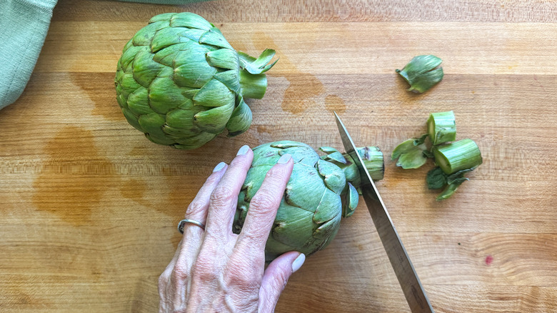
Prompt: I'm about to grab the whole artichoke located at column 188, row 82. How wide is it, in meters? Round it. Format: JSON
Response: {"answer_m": 0.10}

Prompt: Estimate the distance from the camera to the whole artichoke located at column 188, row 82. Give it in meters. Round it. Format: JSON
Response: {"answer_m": 0.35}

